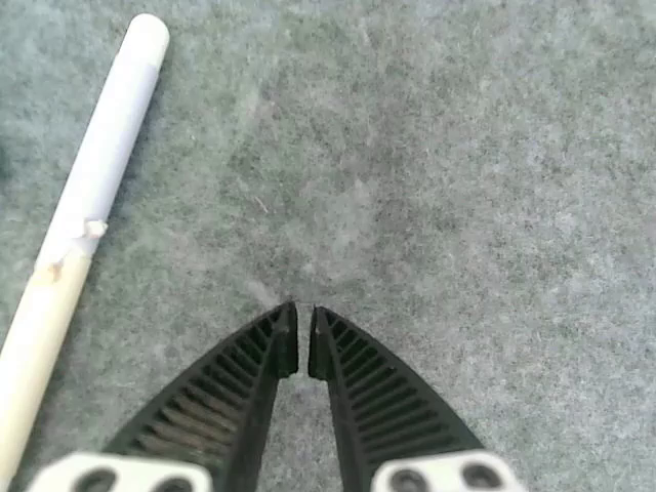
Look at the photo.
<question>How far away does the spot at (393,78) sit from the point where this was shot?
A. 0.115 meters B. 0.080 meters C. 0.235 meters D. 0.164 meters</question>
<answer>D.</answer>
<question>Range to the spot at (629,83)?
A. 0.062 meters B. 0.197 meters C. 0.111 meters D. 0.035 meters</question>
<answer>B.</answer>
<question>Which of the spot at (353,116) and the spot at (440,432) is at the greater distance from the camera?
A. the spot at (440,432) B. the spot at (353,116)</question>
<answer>B.</answer>
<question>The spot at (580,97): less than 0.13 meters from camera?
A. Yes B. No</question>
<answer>B.</answer>
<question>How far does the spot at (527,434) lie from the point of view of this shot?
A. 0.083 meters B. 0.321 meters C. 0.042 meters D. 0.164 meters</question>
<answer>D.</answer>
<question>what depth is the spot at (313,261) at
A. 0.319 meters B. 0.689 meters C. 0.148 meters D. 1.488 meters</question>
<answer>C.</answer>
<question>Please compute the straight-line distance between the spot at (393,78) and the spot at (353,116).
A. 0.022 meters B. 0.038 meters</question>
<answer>A.</answer>
